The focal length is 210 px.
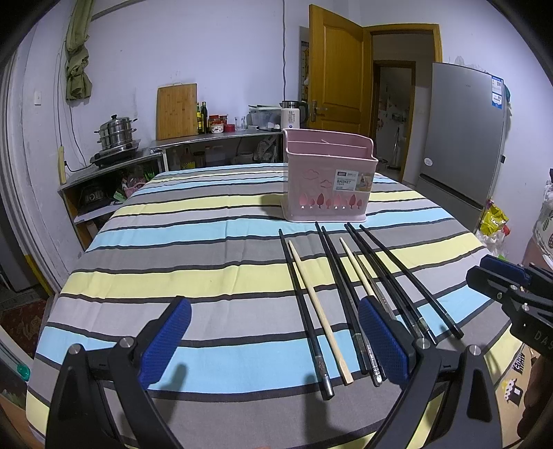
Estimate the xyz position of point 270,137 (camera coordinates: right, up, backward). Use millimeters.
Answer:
(-28, 819, -1615)

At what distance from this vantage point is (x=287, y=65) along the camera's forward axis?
1472 millimetres

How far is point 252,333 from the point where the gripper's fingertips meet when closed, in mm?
69

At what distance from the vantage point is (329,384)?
13.1 centimetres

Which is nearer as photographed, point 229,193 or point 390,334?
point 390,334

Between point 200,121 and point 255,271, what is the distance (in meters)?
1.589

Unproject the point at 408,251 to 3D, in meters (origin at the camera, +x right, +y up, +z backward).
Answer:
(0.202, -0.022, -0.273)

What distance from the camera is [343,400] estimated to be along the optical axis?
12.1cm

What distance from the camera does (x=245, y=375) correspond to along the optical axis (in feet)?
0.463

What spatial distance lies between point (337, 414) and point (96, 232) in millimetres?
1673

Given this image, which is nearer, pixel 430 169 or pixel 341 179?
pixel 341 179

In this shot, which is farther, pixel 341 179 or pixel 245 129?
pixel 245 129

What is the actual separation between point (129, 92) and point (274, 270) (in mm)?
1737

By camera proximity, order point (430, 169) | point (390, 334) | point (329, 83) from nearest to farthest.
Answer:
point (390, 334) → point (430, 169) → point (329, 83)

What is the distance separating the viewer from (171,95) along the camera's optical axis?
1.194 metres

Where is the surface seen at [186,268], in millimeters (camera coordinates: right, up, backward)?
(-106, -38, -242)

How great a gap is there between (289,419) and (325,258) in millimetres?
189

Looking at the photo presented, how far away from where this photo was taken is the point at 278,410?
0.117m

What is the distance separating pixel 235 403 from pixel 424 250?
0.324 metres

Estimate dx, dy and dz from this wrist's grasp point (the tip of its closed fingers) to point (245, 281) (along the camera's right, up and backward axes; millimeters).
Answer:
(-30, -13, -98)

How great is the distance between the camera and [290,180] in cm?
30.9

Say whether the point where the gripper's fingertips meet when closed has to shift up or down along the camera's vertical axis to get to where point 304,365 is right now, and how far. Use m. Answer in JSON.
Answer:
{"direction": "down", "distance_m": 0.070}

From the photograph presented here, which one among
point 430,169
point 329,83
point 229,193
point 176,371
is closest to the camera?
point 176,371

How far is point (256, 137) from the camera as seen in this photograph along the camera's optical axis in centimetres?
167.3

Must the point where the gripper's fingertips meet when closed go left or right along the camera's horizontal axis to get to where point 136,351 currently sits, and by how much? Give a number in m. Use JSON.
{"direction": "left", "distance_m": 0.052}

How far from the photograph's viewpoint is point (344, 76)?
141.7cm

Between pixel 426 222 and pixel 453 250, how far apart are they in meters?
0.086
